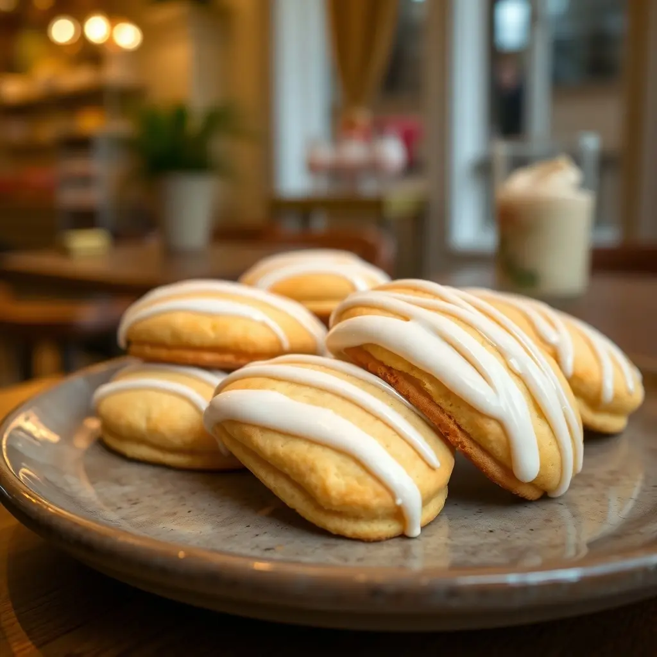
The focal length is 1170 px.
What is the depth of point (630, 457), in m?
0.63
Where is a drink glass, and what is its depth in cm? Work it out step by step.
Location: (545, 215)
Opposite edges: (539, 296), (550, 141)
Size in the image = sqrt((550 - 539)^2 + (296 - 141)^2) = 155 px
Actual size: about 12.0 cm
Distance = focal length * actual size / size in the image = 1170 * 12.0 / 155 = 90.6 cm
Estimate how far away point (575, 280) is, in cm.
90.4
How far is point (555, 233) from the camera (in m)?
0.89
